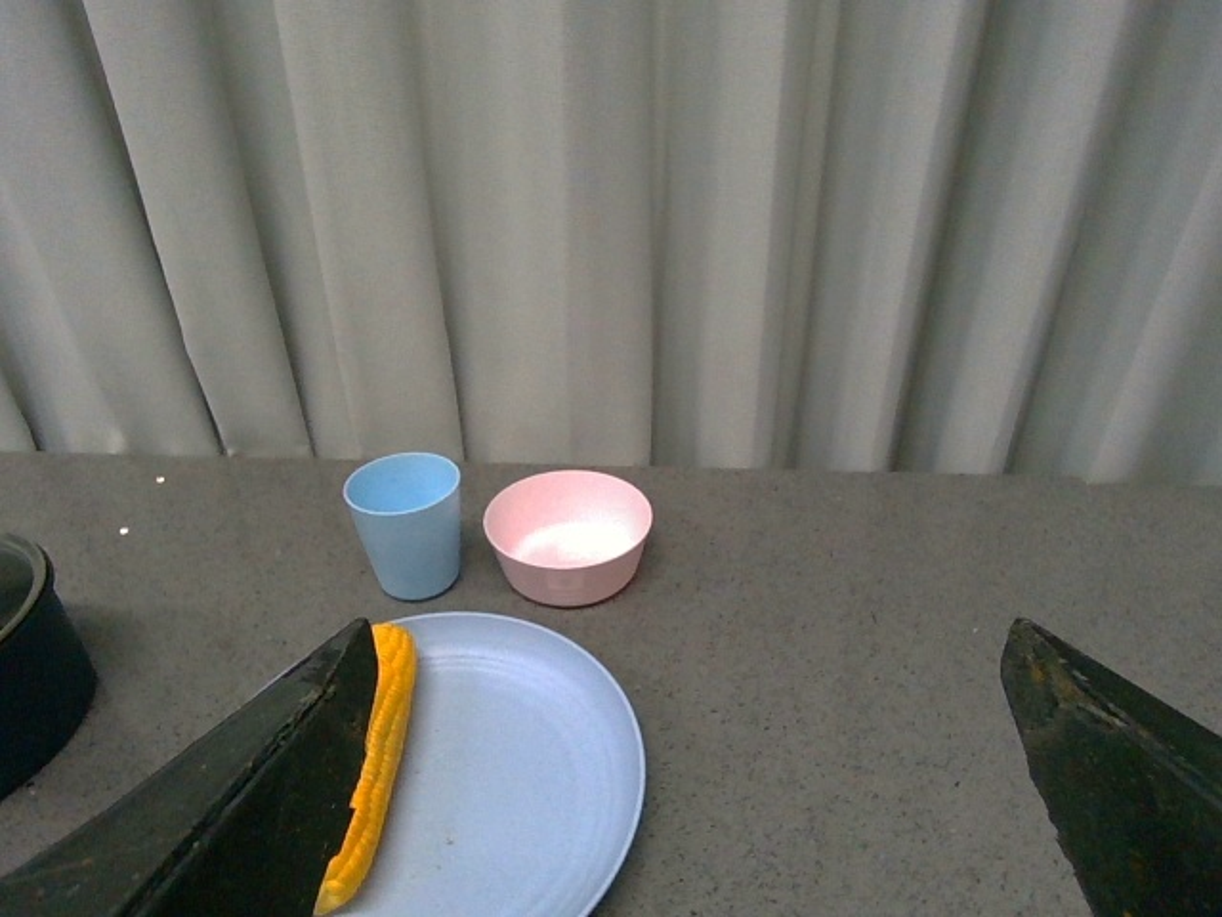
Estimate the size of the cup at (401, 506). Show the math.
Physical size ≈ 10.2 cm
Edge pixels: (401, 453), (401, 598)
Size in the image = 598 - 453 = 145 px
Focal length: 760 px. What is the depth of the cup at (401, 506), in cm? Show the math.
Depth = focal length · physical size / size in the image = 760 · 10.2 / 145 = 53.5 cm
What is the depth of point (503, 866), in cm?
35.8
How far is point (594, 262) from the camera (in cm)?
59.0
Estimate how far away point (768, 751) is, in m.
0.416
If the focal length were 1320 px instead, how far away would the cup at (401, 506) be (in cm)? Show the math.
Depth = focal length · physical size / size in the image = 1320 · 10.2 / 145 = 92.9 cm
